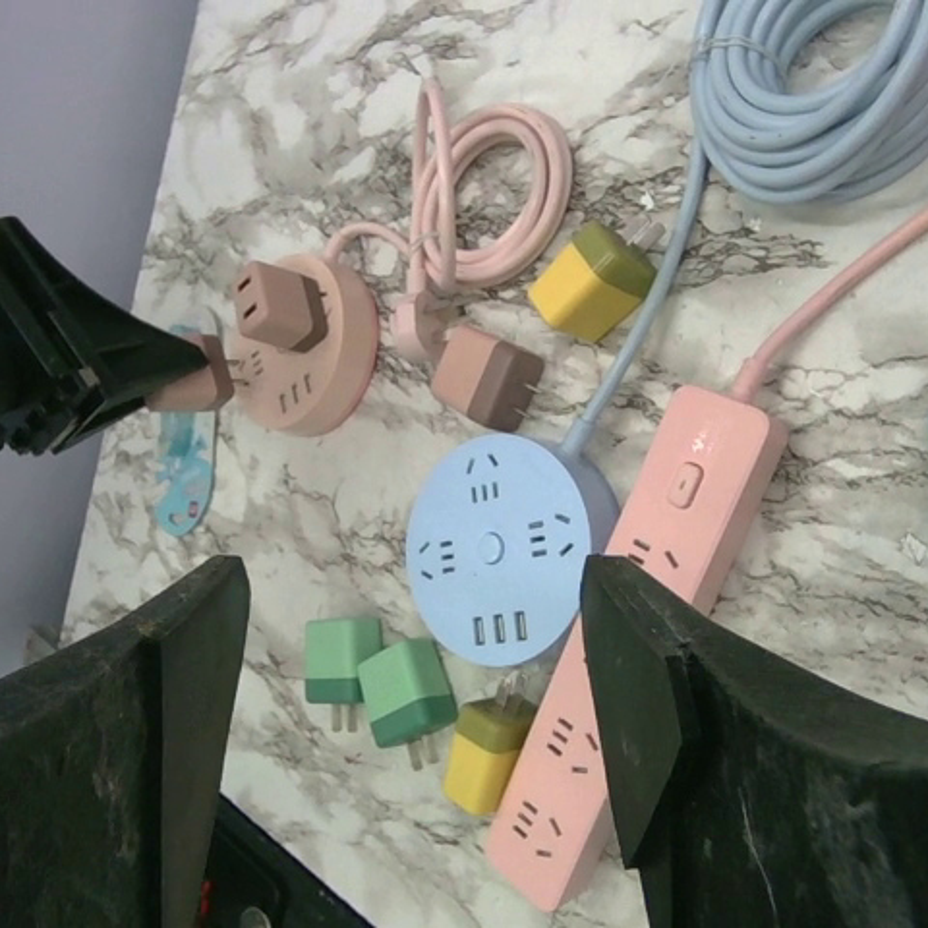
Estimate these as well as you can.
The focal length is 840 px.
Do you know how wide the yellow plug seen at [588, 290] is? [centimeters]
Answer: 4.2 cm
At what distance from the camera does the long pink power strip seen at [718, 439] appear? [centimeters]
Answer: 32.6 cm
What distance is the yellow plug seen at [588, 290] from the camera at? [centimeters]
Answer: 36.0 cm
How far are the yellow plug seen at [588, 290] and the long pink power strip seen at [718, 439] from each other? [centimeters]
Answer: 8.6 cm
